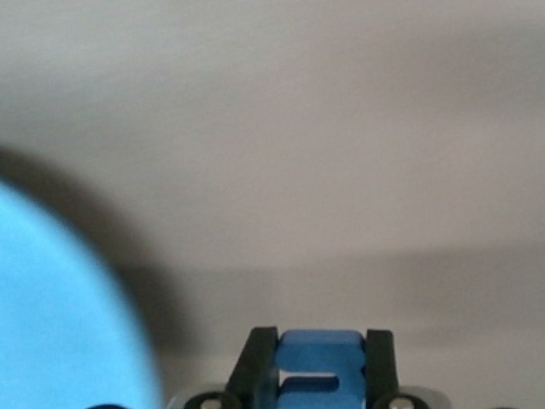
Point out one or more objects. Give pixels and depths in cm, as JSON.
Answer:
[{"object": "small blue letter", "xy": [319, 397], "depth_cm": 15.5}]

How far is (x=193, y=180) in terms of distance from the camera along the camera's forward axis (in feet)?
0.738

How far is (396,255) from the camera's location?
21.8 cm

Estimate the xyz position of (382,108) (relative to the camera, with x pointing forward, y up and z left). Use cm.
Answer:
(20.5, 3.5, -4.0)

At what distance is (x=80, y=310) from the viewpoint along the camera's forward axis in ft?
0.800

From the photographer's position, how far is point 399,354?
229 mm

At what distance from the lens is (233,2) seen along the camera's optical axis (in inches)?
8.06

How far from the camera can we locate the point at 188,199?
22.8cm

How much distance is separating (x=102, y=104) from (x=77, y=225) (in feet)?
0.163

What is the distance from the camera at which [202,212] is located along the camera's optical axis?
22.8 cm

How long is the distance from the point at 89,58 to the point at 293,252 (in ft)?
0.345

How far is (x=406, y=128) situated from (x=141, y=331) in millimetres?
135

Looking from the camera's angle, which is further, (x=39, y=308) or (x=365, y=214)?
(x=39, y=308)

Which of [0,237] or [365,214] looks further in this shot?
[0,237]

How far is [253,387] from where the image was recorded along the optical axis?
13.4 cm

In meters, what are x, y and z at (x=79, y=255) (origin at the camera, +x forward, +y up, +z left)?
(0.216, -0.018, 0.067)

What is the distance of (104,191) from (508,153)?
15.4 centimetres
